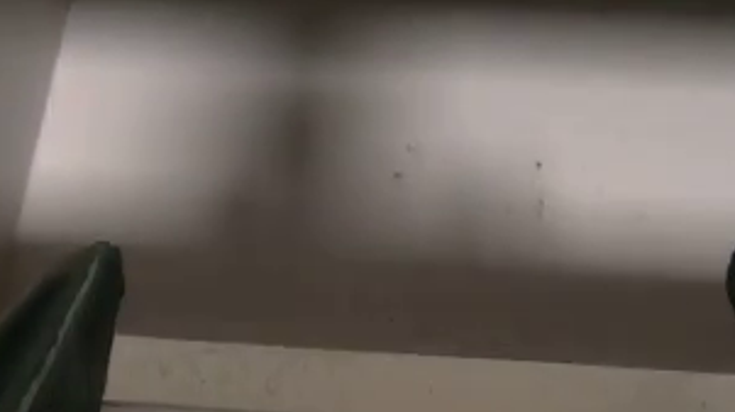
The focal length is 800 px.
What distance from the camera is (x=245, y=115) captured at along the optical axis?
34.4 cm

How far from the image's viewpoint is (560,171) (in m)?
0.33

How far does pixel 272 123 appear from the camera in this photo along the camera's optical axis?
342mm

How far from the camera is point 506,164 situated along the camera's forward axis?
1.078 ft

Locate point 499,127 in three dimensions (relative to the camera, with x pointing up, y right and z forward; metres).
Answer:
(0.032, 0.055, 0.335)

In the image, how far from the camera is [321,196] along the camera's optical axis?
0.33 m

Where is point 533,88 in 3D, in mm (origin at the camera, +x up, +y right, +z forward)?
(48, 69, 339)

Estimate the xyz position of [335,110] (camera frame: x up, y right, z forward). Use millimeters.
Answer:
(39, -14, 343)

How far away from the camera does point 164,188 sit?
33.2 cm

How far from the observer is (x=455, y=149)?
333 millimetres

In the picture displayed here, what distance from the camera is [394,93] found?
0.34 meters

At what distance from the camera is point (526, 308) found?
306 mm

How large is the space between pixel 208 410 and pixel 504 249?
20.2 cm
